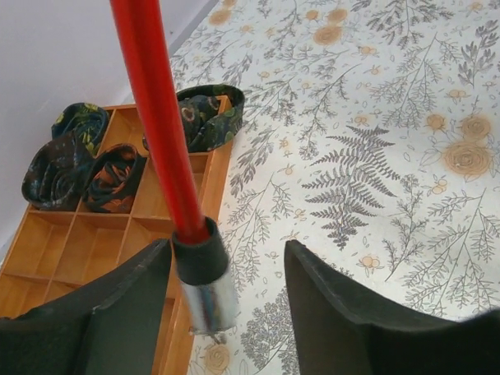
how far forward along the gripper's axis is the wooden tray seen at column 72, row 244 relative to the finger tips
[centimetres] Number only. 15.9
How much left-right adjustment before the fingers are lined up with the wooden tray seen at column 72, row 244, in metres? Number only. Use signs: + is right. -0.198
